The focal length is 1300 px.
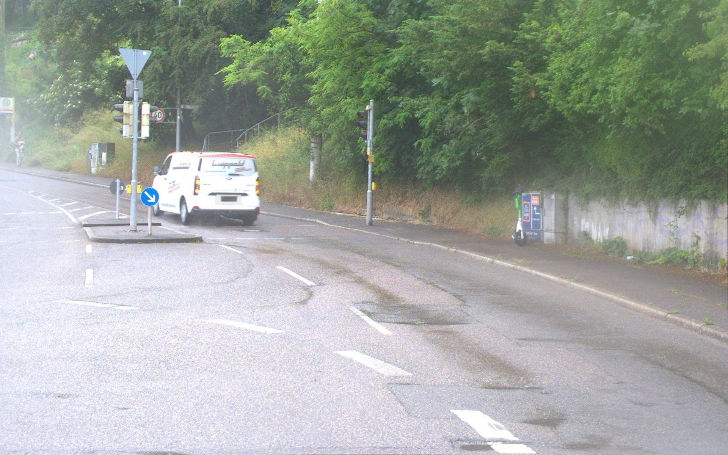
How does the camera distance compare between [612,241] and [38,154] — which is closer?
[612,241]

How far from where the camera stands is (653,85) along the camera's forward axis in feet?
66.1

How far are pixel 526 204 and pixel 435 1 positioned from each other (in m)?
5.45

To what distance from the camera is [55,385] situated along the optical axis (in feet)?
34.3

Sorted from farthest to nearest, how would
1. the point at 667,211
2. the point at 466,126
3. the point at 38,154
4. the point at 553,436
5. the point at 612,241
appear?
the point at 38,154 > the point at 466,126 > the point at 612,241 > the point at 667,211 > the point at 553,436

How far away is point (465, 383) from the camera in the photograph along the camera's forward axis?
34.7ft

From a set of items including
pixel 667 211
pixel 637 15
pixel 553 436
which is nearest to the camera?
pixel 553 436

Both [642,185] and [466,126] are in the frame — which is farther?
[466,126]

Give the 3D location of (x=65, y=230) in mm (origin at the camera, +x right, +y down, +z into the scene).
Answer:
(-7203, 184, 31613)

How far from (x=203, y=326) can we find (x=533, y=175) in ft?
59.9

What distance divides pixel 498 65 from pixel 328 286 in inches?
346

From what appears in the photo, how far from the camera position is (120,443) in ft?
26.2

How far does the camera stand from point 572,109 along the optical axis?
23003 mm

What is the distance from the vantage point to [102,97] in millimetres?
69262

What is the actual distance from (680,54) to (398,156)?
1664cm

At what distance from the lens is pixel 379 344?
13.0 meters

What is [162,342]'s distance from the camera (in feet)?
42.3

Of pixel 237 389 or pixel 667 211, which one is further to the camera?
pixel 667 211

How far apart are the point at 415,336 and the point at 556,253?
1205cm

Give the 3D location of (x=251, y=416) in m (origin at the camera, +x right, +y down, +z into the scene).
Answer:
(-0.77, 1.34, 9.07)

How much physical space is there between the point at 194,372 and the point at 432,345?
114 inches

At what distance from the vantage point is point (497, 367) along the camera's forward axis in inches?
458

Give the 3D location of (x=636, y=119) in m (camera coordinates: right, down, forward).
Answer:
(4.25, -1.59, 20.08)
